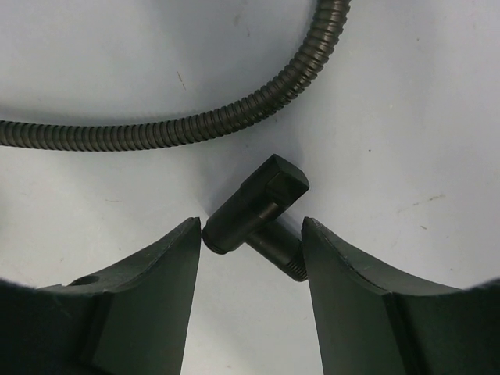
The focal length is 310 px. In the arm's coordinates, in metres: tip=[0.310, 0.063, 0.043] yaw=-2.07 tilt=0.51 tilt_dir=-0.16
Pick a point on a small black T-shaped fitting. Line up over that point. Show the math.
Small black T-shaped fitting: pixel (258, 207)
Going straight down, the gripper lands at: (253, 218)
Error right in the image ≈ 0.002 m
Error up in the image ≈ 0.006 m
Image right, in the arm's axes = (cos(yaw), sin(yaw)) = (cos(-2.07), sin(-2.07)) = (-0.479, -0.878)
Image up, in the arm's axes = (-sin(yaw), cos(yaw)) = (0.878, -0.479)
Move = error right × image right + error up × image up = 0.002 × (-0.479, -0.878) + 0.006 × (0.878, -0.479) = (0.004, -0.005) m
New position = tip + move = (0.310, 0.063) + (0.004, -0.005) = (0.314, 0.058) m
Length of the move = √(0.004² + (-0.005)²) = 0.006 m
Lined up to begin with (within 0.02 m)? 0.006 < 0.02, so yes
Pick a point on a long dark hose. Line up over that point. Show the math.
Long dark hose: pixel (117, 137)
Going straight down, the gripper lands at: (253, 218)
Error right in the image ≈ -0.074 m
Error up in the image ≈ 0.037 m
Image right, in the arm's axes = (cos(yaw), sin(yaw)) = (cos(-2.07), sin(-2.07)) = (-0.479, -0.878)
Image up, in the arm's axes = (-sin(yaw), cos(yaw)) = (0.878, -0.479)
Move = error right × image right + error up × image up = -0.074 × (-0.479, -0.878) + 0.037 × (0.878, -0.479) = (0.068, 0.047) m
New position = tip + move = (0.310, 0.063) + (0.068, 0.047) = (0.378, 0.110) m
Length of the move = √(0.068² + 0.047²) = 0.083 m
Lined up to begin with (within 0.02 m)? 0.083 ≥ 0.02, so no
